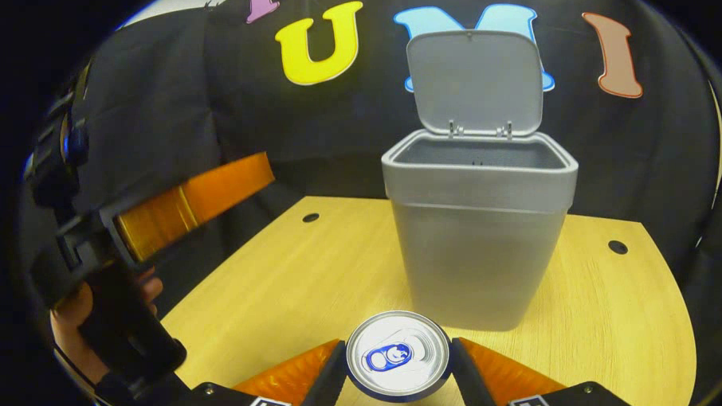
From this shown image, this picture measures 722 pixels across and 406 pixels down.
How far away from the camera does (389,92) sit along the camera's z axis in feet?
1.901

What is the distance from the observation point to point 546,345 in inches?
9.23

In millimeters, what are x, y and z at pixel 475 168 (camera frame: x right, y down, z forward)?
(93, -35, 193)

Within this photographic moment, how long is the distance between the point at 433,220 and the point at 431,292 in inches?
4.86

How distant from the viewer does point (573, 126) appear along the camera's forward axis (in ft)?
1.362

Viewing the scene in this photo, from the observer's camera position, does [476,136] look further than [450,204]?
Yes

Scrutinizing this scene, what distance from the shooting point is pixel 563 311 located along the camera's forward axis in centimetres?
28.1

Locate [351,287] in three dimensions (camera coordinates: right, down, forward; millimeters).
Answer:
(-20, 175, 443)

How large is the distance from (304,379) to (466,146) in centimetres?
37.7

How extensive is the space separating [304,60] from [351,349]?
0.761m

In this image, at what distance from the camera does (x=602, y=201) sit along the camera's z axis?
45.4cm

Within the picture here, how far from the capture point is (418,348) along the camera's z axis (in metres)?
0.111

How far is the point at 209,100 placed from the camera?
79.5 cm

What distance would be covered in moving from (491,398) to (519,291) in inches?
9.15

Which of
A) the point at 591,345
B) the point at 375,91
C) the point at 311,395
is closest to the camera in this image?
the point at 311,395

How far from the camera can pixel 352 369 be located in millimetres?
106

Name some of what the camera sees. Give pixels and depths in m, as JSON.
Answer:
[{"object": "pop can", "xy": [398, 354], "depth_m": 0.109}, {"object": "grey garbage bin", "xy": [479, 244], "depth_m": 0.230}, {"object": "wooden table", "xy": [268, 292], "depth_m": 0.471}]

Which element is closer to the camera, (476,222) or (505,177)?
(505,177)
